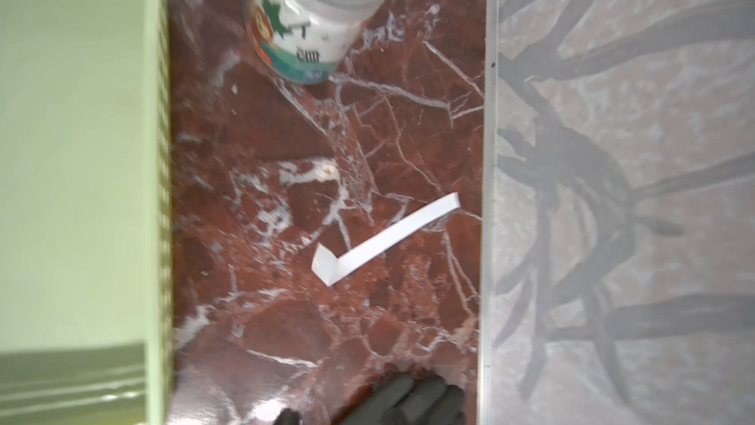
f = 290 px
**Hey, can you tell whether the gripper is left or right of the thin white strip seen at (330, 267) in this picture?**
right

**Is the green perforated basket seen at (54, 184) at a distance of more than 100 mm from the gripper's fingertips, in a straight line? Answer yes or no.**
yes

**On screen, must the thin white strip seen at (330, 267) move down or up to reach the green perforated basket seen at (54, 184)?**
up

